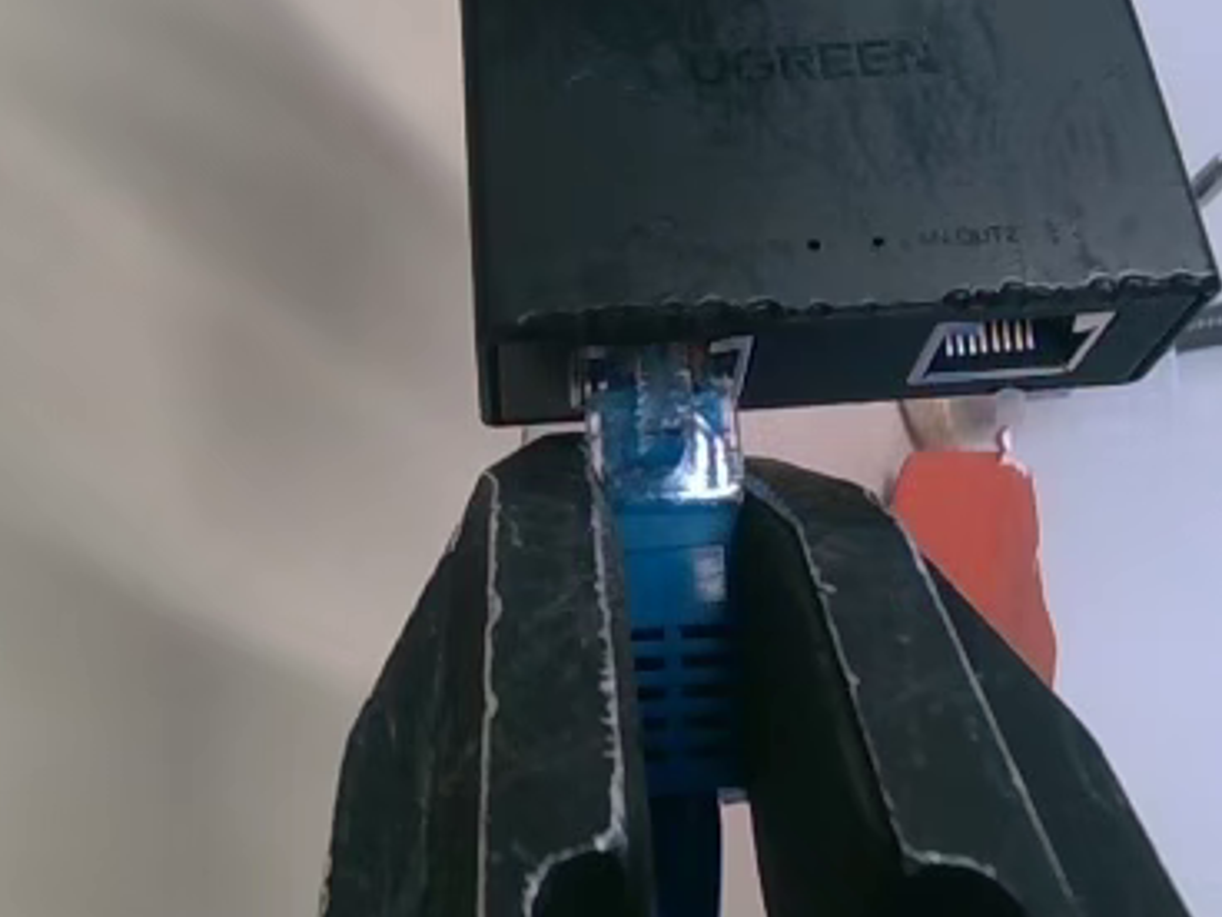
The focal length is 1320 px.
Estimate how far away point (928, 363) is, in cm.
10.7
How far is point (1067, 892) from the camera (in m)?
0.058
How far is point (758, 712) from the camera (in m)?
0.082
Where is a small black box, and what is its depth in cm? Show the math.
Pixel: (821, 127)
Edges: (468, 151), (1164, 110)
Span in pixels = sqrt((1164 - 468)^2 + (151 - 110)^2) = 697 px
Actual span ≈ 5.6 cm
Distance = focal length * actual span / span in pixels = 1320 * 5.6 / 697 = 10.6 cm
